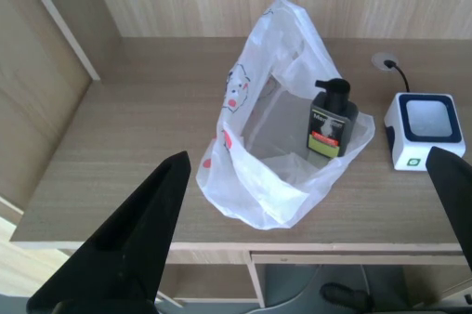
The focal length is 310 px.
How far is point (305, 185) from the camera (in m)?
0.374
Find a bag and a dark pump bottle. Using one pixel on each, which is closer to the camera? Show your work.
Bag: pixel (265, 179), depth ≈ 37.0 cm
Dark pump bottle: pixel (333, 111), depth ≈ 41.6 cm
Compare the depths: 37.0 < 41.6
Answer: bag
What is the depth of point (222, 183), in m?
0.413
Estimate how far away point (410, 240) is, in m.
0.428
